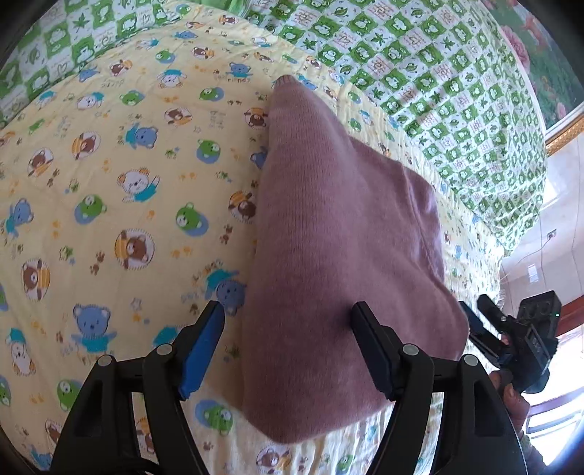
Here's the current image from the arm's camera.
Question: how far is the yellow bear-print sheet @ (128,183) from the green-and-white patterned quilt @ (438,91) in real life
Give it in meters.
Answer: 0.511 meters.

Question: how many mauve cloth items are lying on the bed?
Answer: just one

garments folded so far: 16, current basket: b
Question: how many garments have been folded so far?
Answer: 16 garments

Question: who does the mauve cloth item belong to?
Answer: i can't tell who owns it from a photo.

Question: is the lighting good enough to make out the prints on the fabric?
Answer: yes, it's bright enough to see the little animal faces clearly.

Question: The green-and-white patterned quilt @ (438,91) and the yellow bear-print sheet @ (128,183): which one is nearer to the camera?
Answer: The yellow bear-print sheet.

